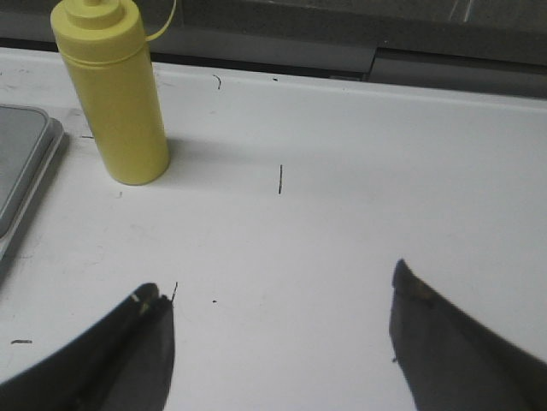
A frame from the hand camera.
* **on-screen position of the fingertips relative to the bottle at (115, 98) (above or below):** below
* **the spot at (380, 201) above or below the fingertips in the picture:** above
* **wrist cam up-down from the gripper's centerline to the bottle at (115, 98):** 1.1 in up
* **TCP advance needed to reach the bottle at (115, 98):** 8.9 in
